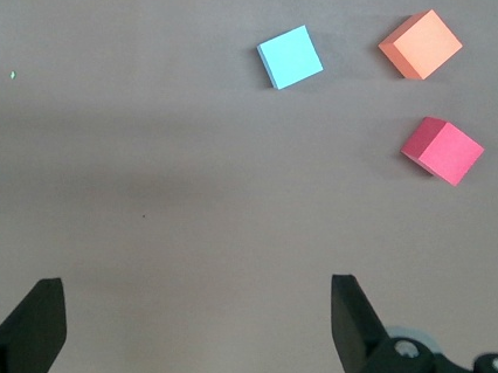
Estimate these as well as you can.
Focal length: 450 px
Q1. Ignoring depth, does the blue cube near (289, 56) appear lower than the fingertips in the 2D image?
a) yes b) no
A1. b) no

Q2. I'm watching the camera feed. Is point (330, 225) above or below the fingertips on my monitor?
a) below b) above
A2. b) above

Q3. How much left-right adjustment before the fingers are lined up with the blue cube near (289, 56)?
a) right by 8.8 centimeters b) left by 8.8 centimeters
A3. a) right by 8.8 centimeters

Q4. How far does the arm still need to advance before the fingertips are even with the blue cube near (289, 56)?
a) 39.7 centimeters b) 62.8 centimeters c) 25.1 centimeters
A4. a) 39.7 centimeters

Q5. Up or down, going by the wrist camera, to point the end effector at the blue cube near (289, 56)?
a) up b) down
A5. a) up

